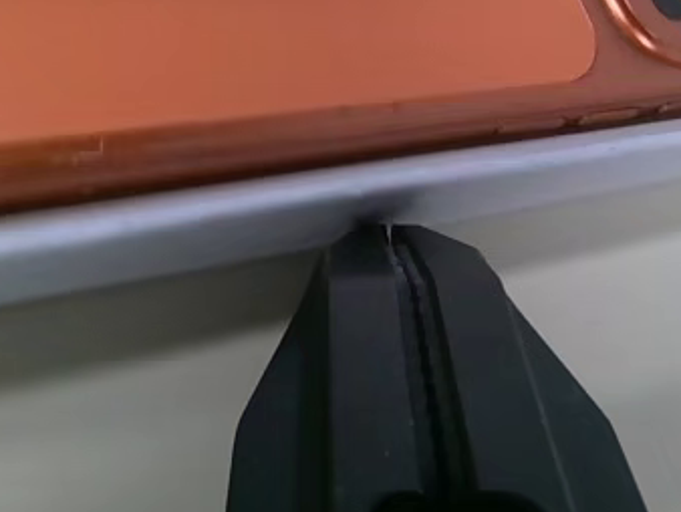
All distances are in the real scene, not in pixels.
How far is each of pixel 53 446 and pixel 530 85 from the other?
0.227ft

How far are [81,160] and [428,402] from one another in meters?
0.04

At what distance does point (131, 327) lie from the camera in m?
0.09

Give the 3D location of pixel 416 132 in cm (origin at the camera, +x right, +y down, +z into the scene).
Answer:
(0.8, -1.4, 8.9)

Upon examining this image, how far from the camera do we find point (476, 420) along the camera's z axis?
0.06 m

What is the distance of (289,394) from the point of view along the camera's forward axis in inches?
2.67

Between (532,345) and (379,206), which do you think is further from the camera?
(379,206)

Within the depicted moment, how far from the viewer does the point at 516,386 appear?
0.07 meters

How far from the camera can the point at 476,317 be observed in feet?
0.23

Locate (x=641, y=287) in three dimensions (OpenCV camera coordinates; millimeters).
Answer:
(47, 5, 126)

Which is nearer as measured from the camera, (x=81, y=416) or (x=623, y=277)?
(x=81, y=416)

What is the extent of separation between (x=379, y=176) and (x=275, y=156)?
1.3cm

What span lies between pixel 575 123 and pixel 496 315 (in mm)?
42

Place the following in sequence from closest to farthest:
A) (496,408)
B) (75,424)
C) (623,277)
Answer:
1. (496,408)
2. (75,424)
3. (623,277)

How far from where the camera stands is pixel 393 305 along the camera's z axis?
7.2cm

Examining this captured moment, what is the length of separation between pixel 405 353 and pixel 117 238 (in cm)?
2.9

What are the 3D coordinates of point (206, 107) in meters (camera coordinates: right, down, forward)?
(-0.013, -0.015, 0.078)

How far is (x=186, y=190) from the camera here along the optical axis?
3.08 inches

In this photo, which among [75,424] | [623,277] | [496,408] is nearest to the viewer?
[496,408]

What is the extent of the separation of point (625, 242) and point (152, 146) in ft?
0.28

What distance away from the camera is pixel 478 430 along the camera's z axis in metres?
0.06

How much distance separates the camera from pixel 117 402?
0.09m

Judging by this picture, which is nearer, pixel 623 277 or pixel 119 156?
pixel 119 156
